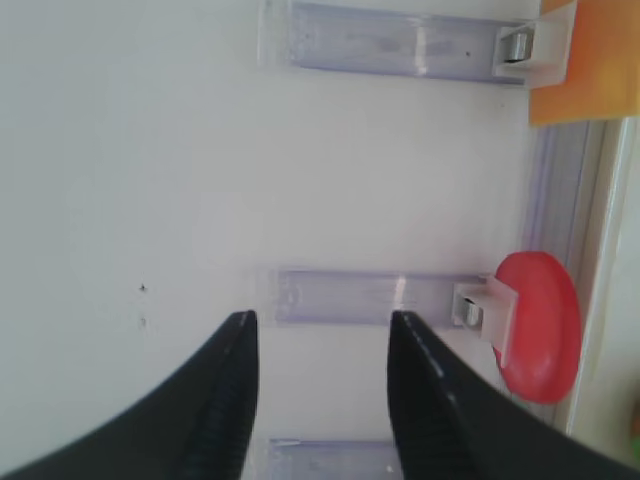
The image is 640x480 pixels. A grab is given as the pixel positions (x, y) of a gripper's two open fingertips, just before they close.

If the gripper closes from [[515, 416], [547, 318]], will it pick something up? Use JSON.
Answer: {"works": false, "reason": "finger_hits_object"}

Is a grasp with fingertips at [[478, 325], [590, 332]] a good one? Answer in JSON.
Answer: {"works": true}

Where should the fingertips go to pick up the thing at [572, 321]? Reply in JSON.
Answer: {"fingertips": [[478, 348], [592, 306]]}

